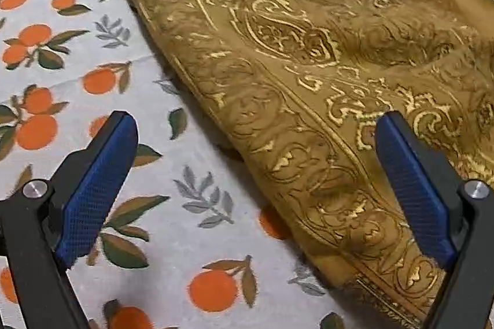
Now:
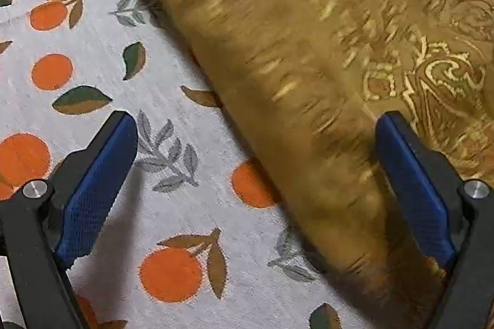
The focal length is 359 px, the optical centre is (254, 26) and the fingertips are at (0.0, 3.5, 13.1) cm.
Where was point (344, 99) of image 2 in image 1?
[334, 159]
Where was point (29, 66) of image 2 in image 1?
[86, 125]
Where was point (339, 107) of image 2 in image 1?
[328, 168]
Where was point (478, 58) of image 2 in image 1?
[456, 108]
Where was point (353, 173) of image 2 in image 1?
[340, 218]
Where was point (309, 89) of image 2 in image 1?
[304, 156]
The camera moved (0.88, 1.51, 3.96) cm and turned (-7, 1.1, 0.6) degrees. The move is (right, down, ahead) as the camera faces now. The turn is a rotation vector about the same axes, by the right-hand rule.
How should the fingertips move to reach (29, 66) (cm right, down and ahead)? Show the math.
Same point in image 1: (86, 125)
Lens distortion: too large to triangulate
Depth ≈ 14.3 cm
Right of the camera ≈ -10.5 cm
Down from the camera ≈ 1.9 cm
From the fingertips = (right, down, depth) - fingertips = (-10.5, 1.9, 14.3) - (0.0, 3.5, 13.1) = (-10.5, -1.6, 1.2) cm
If I closed now, would that point be between the fingertips? no
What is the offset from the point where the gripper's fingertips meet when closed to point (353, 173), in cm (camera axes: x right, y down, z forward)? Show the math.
Same point in image 1: (340, 218)
Lens distortion: too large to triangulate
Depth ≈ 11.1 cm
Right of the camera ≈ 3.3 cm
Down from the camera ≈ 4.9 cm
From the fingertips = (right, down, depth) - fingertips = (3.3, 4.9, 11.1) - (0.0, 3.5, 13.1) = (3.3, 1.4, -2.0) cm
If I closed now, would that point be between the fingertips? maybe
